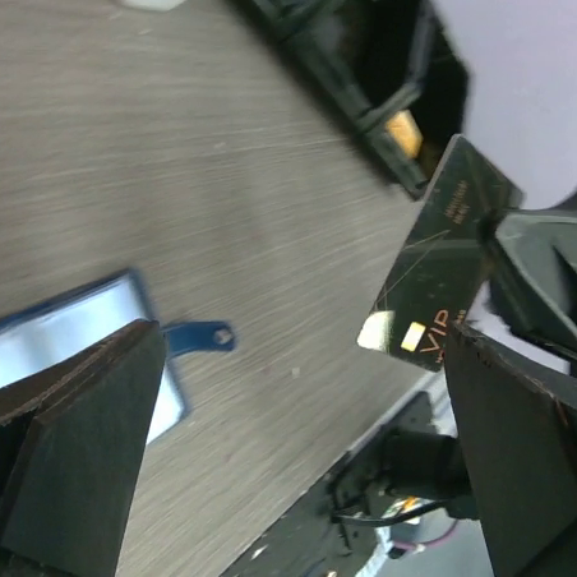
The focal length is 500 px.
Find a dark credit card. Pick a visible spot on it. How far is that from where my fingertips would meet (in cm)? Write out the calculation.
Where the fingertips would meet: at (302, 334), depth: about 14.9 cm
Dark credit card: at (435, 277), depth: about 19.4 cm
Forward = object depth - fingertip depth = 19.4 - 14.9 = 4.5 cm
Right of the fingertips: about 5.0 cm
Down from the fingertips: about -1.7 cm
Distance = sqrt(forward^2 + right^2 + down^2) = sqrt(4.5^2 + 5.0^2 + (-1.7)^2) = 6.9 cm
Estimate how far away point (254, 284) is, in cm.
39.6
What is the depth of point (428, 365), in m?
0.204
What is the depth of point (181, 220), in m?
0.347
